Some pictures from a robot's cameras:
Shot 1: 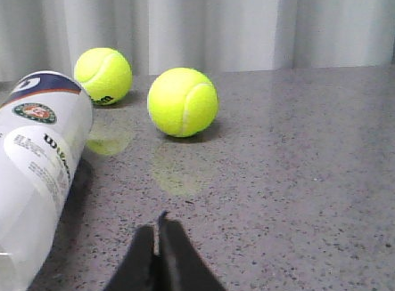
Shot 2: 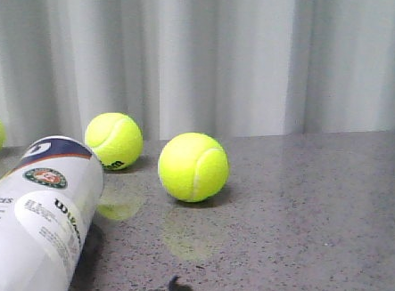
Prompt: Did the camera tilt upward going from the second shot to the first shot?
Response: no

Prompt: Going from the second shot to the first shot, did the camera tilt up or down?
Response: down

